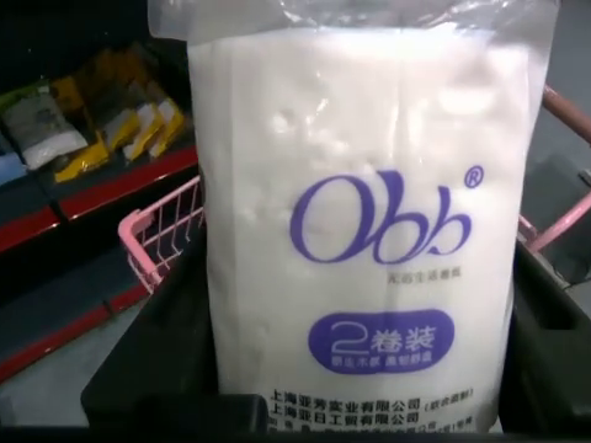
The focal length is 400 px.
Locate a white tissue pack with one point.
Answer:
(372, 211)

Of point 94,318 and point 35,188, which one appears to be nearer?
point 35,188

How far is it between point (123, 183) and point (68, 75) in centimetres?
26.9

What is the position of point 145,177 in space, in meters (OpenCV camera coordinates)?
(-0.292, -0.085, 0.809)

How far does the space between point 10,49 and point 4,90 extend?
86mm

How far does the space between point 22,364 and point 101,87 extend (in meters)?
0.694

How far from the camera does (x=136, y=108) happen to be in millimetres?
787

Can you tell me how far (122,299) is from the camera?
109.4cm

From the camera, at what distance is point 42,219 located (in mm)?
726

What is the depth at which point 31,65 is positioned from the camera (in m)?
0.821

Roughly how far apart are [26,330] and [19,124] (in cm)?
52.7

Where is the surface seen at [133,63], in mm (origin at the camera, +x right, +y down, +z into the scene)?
(-333, -326, 853)

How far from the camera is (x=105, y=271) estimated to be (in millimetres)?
1093

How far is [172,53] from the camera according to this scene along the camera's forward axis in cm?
87.9

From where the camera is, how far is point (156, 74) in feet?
2.812

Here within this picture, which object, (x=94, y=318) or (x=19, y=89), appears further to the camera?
(x=94, y=318)

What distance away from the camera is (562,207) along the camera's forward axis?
1.727 metres
